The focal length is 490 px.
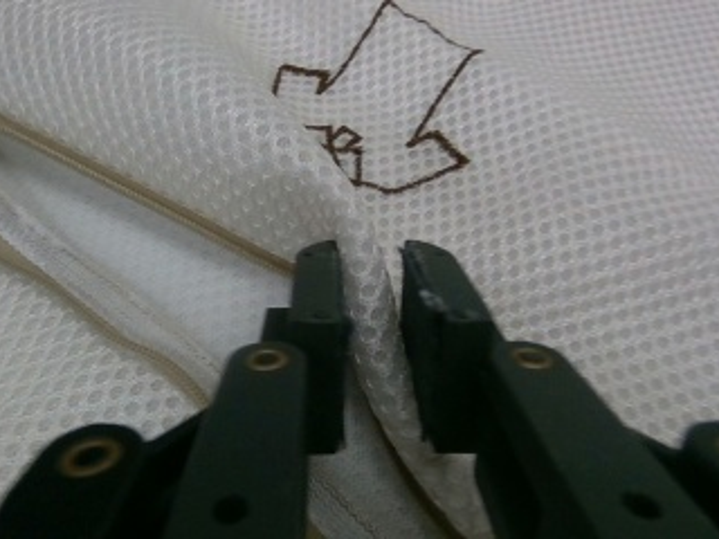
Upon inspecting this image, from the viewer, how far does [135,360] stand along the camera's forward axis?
9.7 centimetres

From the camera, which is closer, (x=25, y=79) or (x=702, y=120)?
(x=25, y=79)

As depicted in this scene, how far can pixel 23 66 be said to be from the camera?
0.360 ft

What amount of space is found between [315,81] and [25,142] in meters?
0.08

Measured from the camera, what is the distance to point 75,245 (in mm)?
112

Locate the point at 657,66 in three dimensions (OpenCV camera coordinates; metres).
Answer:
(0.093, -0.064, 0.156)

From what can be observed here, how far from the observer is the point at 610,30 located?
16.1cm

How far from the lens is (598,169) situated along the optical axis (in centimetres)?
12.9

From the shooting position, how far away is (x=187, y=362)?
9.5 cm

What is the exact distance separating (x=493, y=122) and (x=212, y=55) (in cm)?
7.6

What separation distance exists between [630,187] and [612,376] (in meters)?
0.06

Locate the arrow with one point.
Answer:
(378, 111)

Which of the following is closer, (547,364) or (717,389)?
(547,364)

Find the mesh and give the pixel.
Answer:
(369,304)

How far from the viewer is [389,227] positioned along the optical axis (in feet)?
0.37

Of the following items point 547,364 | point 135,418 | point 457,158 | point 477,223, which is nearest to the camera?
point 547,364

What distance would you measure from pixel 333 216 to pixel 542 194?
61mm

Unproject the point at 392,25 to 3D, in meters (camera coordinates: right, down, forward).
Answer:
(0.010, -0.074, 0.147)

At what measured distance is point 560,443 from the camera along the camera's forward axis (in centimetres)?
5.6
